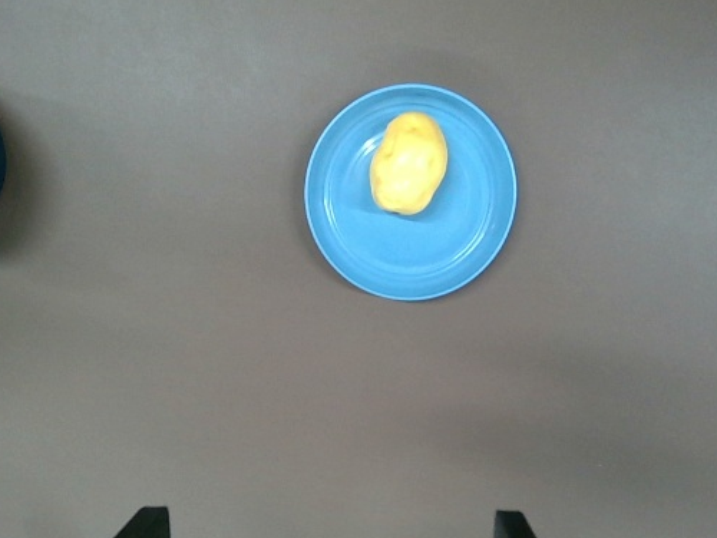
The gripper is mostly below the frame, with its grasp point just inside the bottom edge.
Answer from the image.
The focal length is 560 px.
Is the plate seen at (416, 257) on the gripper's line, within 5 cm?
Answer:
No
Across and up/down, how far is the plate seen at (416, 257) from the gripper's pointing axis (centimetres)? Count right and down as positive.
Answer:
5.7, -7.7
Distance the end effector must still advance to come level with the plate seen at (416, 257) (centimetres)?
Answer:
39.8
